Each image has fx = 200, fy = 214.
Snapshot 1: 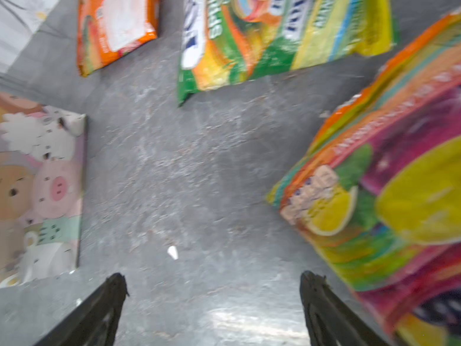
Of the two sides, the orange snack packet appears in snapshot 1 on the left.
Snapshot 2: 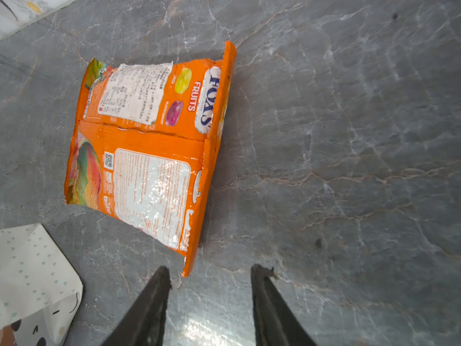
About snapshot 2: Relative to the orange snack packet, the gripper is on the right.
